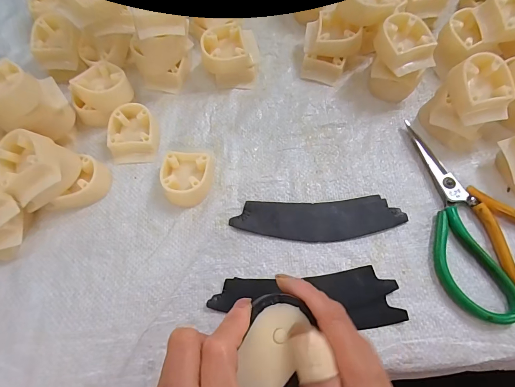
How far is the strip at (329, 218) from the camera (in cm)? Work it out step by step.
Edge pixels: (228, 224), (406, 215)
Physical span ≈ 16.7 cm
Apparent span = √((406 - 228)² + (224 - 215)²) = 178 px
Focal length ≈ 320 px
Distance from the camera = focal length × physical span / apparent span = 320 × 16.7 / 178 = 30.0 cm
